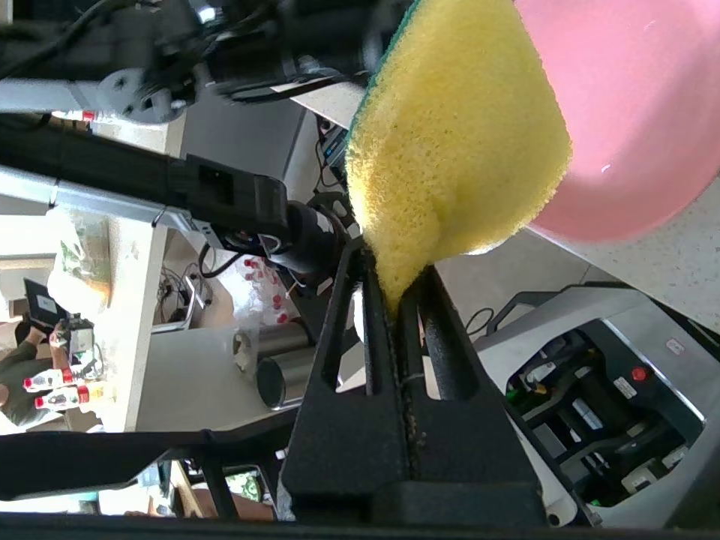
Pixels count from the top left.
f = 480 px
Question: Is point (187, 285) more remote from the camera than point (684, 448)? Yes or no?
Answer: Yes

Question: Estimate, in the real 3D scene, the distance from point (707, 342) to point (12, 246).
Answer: About 341.2 cm

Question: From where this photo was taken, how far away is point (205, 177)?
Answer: About 49.4 cm

